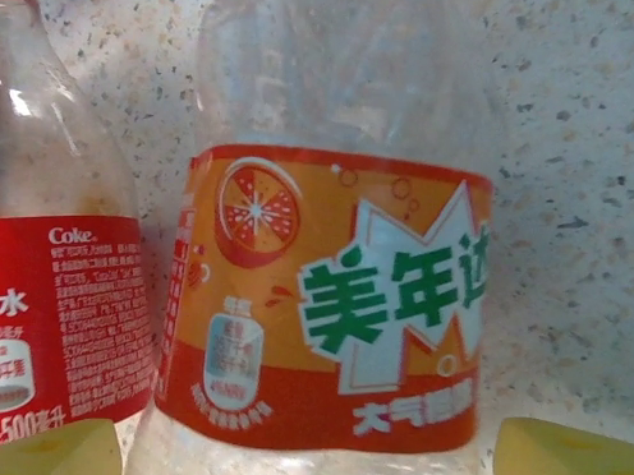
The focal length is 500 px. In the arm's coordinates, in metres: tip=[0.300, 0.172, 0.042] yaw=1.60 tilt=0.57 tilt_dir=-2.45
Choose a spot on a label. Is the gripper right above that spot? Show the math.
Label: pixel (19, 331)
Going straight down, the gripper lands at: (354, 397)
Offset right in the picture ≈ -0.051 m
Offset up in the picture ≈ 0.022 m
Picture right, in the arm's axes = (cos(yaw), sin(yaw)) = (cos(1.60), sin(1.60)) = (-0.029, 1.000)
Picture up, in the arm's axes = (-sin(yaw), cos(yaw)) = (-1.000, -0.029)
Move = offset right × picture right + offset up × picture up = -0.051 × (-0.029, 1.000) + 0.022 × (-1.000, -0.029) = (-0.021, -0.052) m
Target = tip + move = (0.300, 0.172) + (-0.021, -0.052) = (0.279, 0.120) m
Length of the move = √((-0.021)² + (-0.052)²) = 0.056 m
Lined up (within 0.02 m)? 0.056 ≥ 0.02, so no
